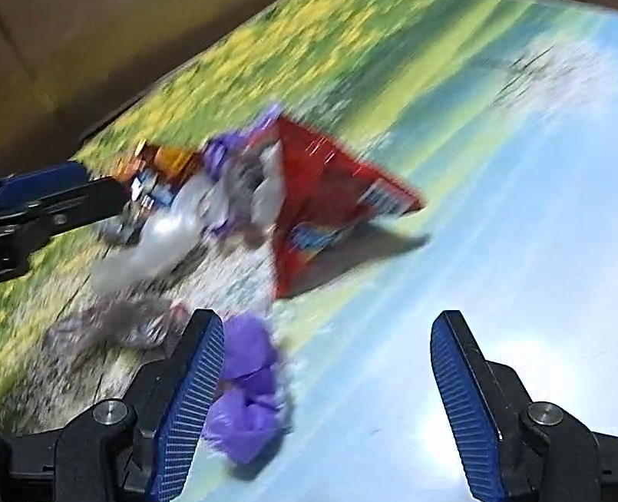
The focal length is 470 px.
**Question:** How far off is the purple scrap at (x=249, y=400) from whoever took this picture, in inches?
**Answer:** 8.0 inches

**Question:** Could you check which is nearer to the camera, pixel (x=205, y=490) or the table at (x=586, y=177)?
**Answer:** Pixel (x=205, y=490)

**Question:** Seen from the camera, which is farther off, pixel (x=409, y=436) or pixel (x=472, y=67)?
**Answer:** Pixel (x=472, y=67)

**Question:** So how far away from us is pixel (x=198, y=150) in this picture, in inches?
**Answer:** 14.1 inches

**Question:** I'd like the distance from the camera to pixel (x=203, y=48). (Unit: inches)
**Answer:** 22.8 inches

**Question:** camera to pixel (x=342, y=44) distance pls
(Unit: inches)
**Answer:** 16.6 inches

